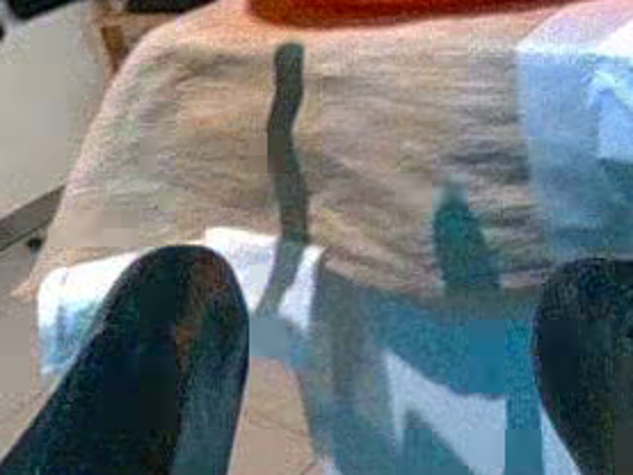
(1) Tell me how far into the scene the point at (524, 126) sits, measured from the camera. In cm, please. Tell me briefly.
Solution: The depth of the point at (524, 126) is 28.6 cm.
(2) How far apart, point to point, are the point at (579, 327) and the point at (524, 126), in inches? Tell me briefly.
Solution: The estimated distance from the point at (524, 126) to the point at (579, 327) is 7.9 in.
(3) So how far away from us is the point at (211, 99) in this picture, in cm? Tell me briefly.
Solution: The camera sees the point at (211, 99) at a depth of 37.9 cm.
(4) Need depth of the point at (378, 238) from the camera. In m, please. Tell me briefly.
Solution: From where the picture was taken, the point at (378, 238) is about 0.342 m away.
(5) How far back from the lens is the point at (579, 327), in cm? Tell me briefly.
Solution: From where the picture was taken, the point at (579, 327) is about 9.3 cm away.
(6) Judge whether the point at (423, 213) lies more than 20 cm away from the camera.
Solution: yes
